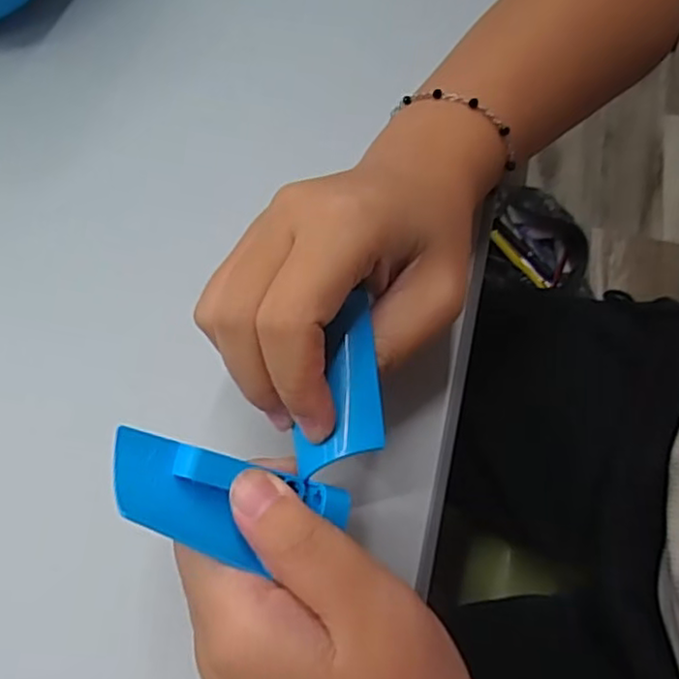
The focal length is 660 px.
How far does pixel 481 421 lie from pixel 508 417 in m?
0.017

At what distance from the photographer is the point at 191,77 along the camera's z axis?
0.432 meters

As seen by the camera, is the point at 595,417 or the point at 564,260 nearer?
the point at 595,417

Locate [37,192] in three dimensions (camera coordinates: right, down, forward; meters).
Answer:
(-0.233, -0.114, 0.477)

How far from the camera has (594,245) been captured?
3.268ft

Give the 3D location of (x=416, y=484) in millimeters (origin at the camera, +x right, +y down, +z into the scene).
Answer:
(28, 53, 263)

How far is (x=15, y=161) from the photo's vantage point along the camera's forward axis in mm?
456

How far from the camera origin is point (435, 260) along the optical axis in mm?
218

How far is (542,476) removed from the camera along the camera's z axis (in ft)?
1.475

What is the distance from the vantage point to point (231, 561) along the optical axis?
185mm

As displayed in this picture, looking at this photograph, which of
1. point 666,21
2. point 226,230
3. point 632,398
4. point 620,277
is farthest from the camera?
point 620,277

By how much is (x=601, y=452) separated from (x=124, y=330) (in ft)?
1.253

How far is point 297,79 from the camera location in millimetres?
440

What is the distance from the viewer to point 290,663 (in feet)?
0.581

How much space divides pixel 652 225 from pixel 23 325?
34.64 inches

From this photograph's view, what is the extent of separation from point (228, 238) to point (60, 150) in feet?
0.487

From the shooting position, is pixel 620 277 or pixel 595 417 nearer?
pixel 595 417

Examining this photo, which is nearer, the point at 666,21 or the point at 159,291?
the point at 666,21

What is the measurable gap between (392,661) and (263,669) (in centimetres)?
3.3

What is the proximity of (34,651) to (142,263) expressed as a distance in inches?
12.66

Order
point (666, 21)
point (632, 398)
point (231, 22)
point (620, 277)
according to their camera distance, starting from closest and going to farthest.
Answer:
point (666, 21) → point (231, 22) → point (632, 398) → point (620, 277)

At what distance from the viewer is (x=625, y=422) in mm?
448

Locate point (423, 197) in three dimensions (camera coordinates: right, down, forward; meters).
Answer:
(0.027, -0.049, 0.222)
